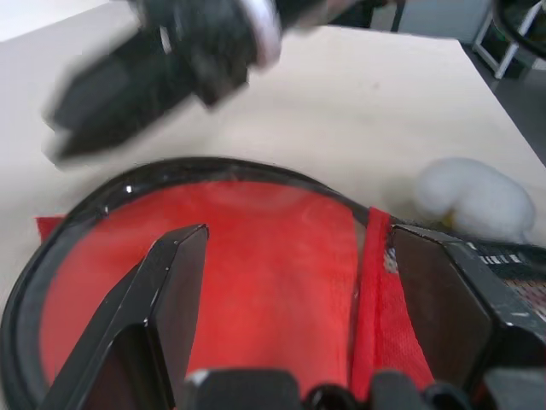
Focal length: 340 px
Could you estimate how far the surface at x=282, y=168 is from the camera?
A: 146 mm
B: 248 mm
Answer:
B
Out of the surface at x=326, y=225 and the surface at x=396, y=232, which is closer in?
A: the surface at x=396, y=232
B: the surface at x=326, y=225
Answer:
A
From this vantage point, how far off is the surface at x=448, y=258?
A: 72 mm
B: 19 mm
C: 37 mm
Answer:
A
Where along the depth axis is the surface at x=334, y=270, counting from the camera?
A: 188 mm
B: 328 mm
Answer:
A
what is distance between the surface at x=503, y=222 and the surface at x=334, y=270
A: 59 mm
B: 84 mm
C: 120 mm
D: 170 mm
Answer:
C
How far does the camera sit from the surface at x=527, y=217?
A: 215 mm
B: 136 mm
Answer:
A
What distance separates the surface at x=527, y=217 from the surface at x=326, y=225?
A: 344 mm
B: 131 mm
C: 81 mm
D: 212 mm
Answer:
B
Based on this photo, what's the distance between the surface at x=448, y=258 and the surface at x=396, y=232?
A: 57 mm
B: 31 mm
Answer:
B
